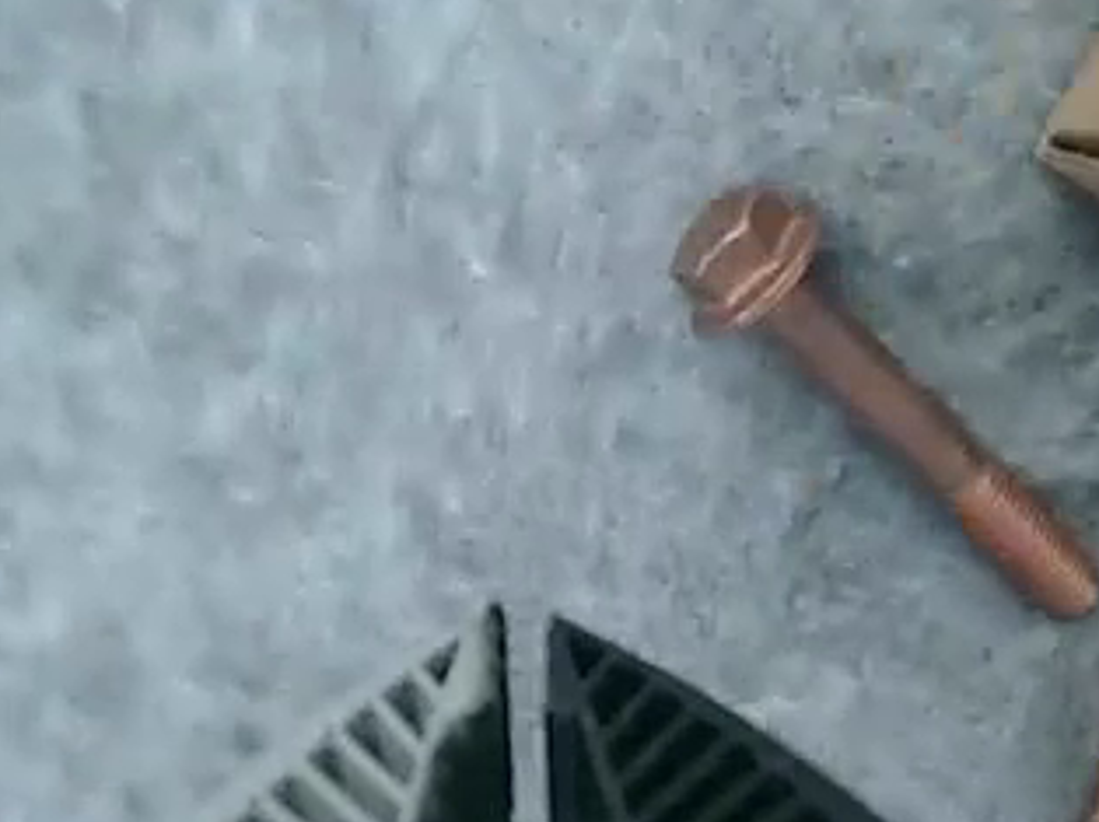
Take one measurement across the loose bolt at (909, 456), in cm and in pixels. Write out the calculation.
True size: about 6.4 cm
Edge pixels: (705, 204), (1022, 596)
Apparent size = sqrt((1022 - 705)^2 + (596 - 204)^2) = 504 px
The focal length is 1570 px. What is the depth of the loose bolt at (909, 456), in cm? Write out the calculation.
Distance = focal length * true size / apparent size = 1570 * 6.4 / 504 = 19.9 cm
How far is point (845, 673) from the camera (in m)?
0.205
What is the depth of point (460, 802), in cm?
11.3
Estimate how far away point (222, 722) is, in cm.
19.9
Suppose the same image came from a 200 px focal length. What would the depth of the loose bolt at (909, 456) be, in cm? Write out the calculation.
Distance = focal length * true size / apparent size = 200 * 6.4 / 504 = 2.5 cm
